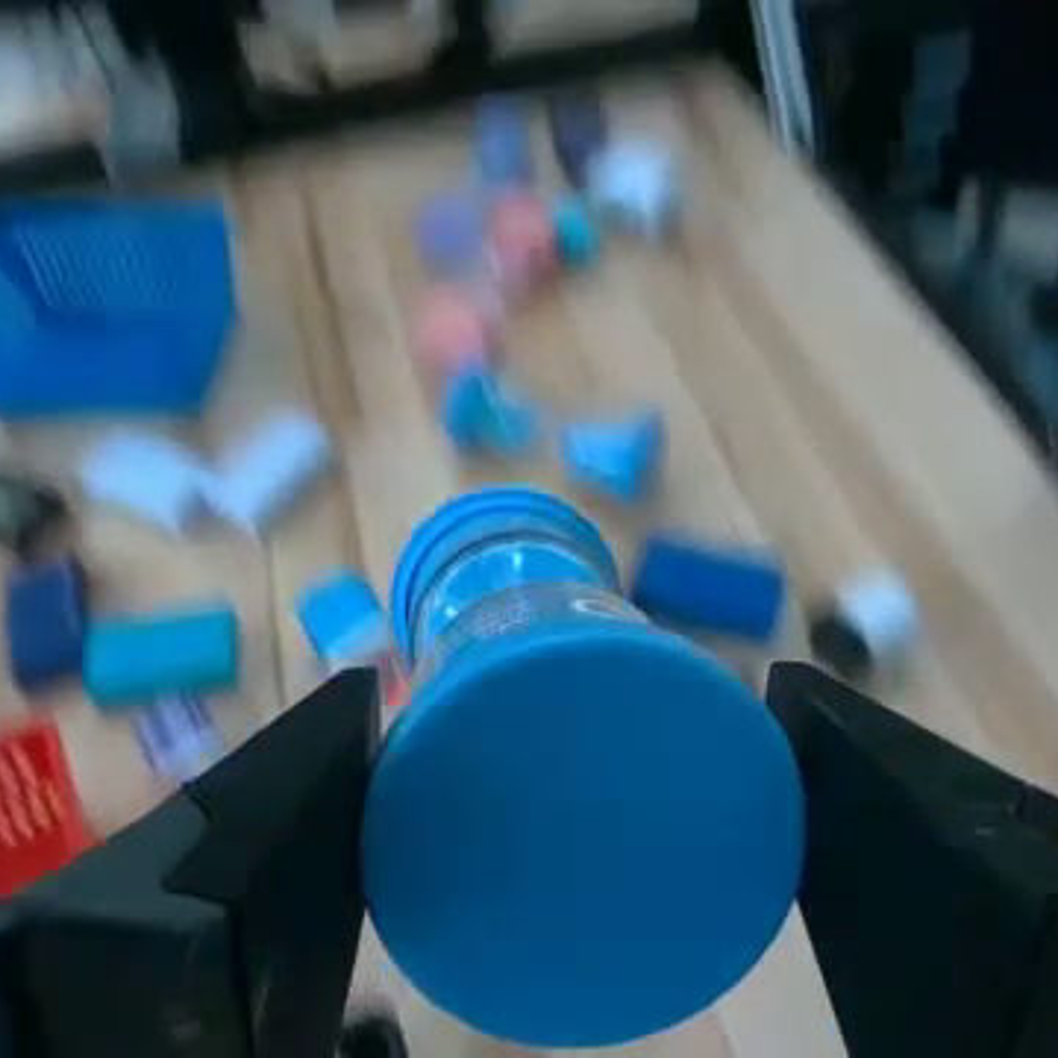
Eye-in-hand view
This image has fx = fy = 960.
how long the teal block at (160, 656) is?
6.5 cm
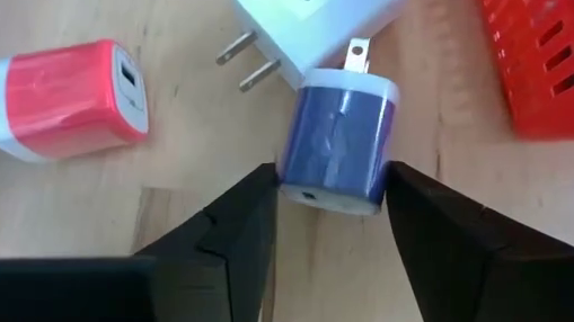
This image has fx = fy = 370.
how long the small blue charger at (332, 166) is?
5.1 cm
